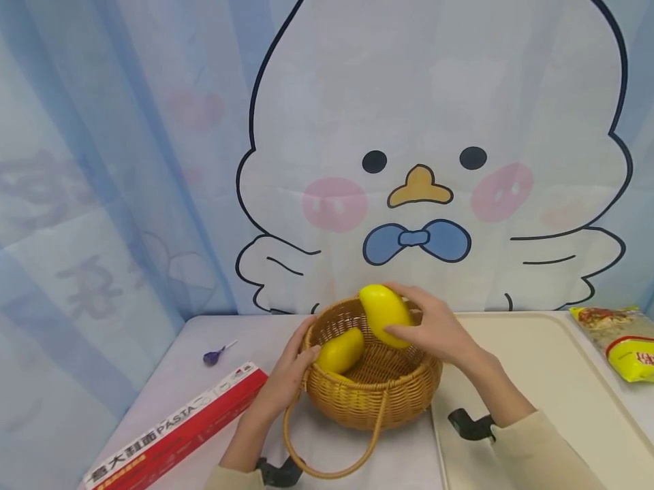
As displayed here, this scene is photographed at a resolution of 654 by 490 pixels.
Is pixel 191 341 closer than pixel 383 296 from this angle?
No

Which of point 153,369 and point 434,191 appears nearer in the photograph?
point 434,191

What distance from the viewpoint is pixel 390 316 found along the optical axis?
0.489m

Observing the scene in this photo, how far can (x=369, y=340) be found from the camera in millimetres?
670

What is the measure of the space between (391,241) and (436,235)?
0.294 feet

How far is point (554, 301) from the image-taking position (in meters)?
0.686

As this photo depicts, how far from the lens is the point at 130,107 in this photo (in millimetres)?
528

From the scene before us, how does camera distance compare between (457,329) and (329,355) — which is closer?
(457,329)

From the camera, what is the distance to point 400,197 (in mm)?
592

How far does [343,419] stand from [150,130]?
1.896 feet

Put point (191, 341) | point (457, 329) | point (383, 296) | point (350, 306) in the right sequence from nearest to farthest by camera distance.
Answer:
point (457, 329), point (383, 296), point (350, 306), point (191, 341)

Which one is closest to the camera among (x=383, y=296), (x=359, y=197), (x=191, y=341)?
(x=383, y=296)

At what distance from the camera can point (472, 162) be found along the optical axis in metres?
0.519

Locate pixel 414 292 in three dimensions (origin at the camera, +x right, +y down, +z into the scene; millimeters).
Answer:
(126, 75, 470)

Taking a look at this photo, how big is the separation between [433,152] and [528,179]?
0.575 feet

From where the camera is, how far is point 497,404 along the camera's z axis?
378mm

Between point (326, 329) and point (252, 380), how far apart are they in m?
0.162

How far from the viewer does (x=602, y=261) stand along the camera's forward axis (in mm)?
609

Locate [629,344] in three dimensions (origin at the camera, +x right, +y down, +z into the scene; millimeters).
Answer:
(531, 193, 548)

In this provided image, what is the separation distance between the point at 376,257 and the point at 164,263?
44.2 centimetres

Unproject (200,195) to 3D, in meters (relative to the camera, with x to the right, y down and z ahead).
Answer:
(-0.217, -0.094, 0.585)

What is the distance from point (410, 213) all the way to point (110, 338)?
0.581 m

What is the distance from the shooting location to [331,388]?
468 millimetres
